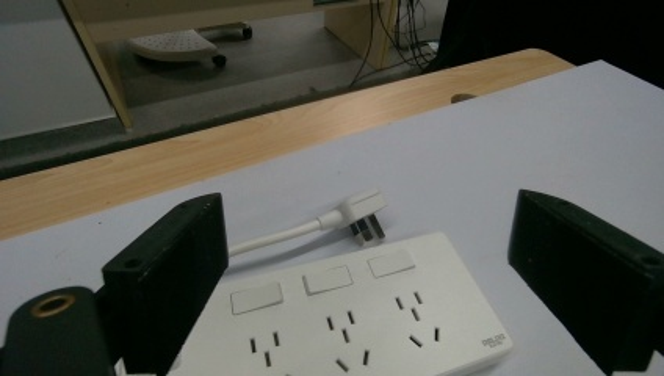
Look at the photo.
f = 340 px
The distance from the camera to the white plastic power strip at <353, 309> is 20 centimetres.
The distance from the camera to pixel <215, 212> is 9 centimetres.
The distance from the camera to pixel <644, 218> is 30 centimetres.
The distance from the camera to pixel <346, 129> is 40 centimetres.
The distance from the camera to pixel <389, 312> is 20 centimetres.
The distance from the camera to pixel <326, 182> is 31 centimetres.
